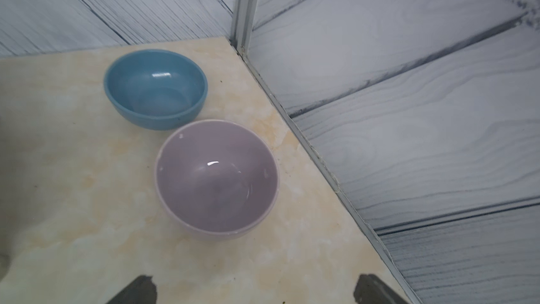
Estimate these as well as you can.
For the gripper to line up with the blue bowl at (155,83), what vertical move in the end effector's frame is needed (inches)? Tell me briefly.
=> Around 1.5 in up, I think.
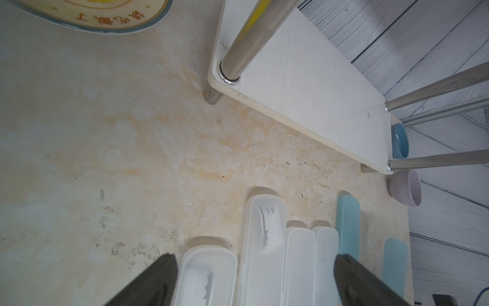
For the gripper to line up with the plate at (100,16), what vertical move in the end effector's frame is needed (inches)? Tell me briefly.
=> Around 5.4 in up, I think.
